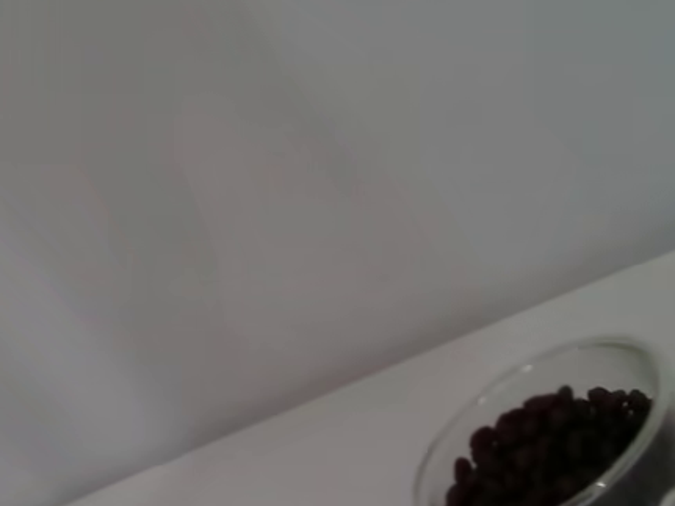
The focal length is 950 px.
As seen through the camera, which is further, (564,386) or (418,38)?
(418,38)

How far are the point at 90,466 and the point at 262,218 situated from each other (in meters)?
0.309

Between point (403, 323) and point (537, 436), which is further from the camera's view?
point (403, 323)

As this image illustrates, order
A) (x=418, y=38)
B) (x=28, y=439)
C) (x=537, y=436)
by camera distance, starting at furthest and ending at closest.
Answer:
1. (x=28, y=439)
2. (x=418, y=38)
3. (x=537, y=436)

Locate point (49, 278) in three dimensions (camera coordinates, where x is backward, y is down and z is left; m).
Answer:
(-0.671, 0.018, 0.206)

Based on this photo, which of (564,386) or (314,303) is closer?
(564,386)

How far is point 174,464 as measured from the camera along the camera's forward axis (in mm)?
722

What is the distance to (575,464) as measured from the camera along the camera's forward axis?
0.927 ft

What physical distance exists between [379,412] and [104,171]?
0.767ft

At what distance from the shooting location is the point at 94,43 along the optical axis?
55.8 cm

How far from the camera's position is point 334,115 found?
53.9 cm

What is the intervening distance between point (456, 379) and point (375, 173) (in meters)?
0.127

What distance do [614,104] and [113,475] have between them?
1.634 feet

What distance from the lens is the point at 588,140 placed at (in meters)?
0.505

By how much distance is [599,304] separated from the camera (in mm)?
495

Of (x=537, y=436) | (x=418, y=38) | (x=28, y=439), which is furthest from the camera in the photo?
(x=28, y=439)

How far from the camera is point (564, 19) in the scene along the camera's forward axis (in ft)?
1.559

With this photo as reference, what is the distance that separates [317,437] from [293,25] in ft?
0.818

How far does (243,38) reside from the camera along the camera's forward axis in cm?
53.0

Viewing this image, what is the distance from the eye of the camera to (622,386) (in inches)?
11.76

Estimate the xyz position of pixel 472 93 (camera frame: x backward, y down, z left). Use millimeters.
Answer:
(-509, -85, -72)

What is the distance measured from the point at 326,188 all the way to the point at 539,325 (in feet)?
0.483

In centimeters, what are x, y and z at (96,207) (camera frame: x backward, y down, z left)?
(-62.5, -3.0, 16.1)
